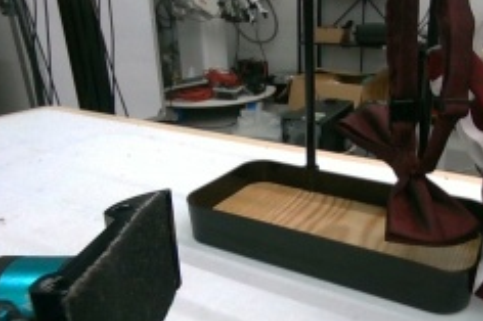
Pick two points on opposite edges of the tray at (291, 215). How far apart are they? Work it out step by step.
Physical span: about 19.1 cm
Edge pixels: (189, 204), (478, 261)
Span in pixels = sqrt((478 - 189)^2 + (261 - 204)^2) = 295 px
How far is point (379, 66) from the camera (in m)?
3.05
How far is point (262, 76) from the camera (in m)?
3.33
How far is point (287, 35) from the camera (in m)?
3.38
